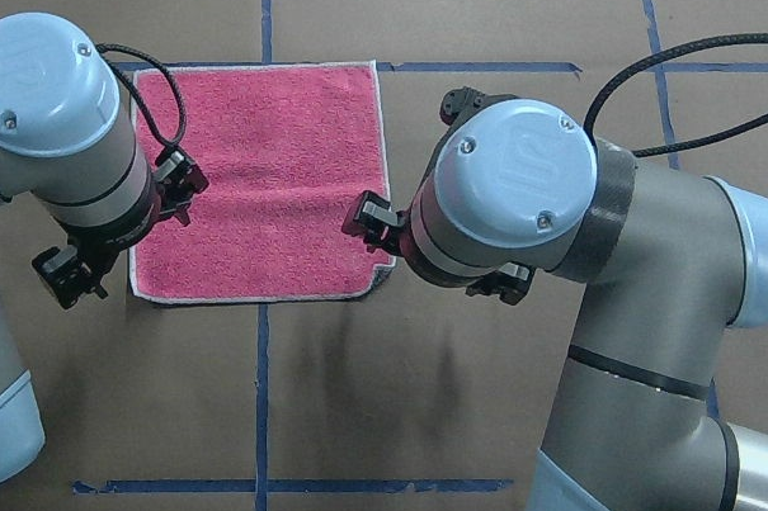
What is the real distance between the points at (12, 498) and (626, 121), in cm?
67.0
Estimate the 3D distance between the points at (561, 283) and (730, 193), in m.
0.35
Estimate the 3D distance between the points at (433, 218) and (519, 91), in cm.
39.8
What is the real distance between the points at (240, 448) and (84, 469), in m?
0.14
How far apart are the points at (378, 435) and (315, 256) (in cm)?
16.8
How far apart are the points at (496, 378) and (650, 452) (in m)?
0.33
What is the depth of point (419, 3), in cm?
92.8
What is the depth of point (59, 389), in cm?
78.6
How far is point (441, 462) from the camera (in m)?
0.76
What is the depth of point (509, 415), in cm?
78.3
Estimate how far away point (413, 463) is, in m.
0.76
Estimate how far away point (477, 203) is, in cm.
45.5
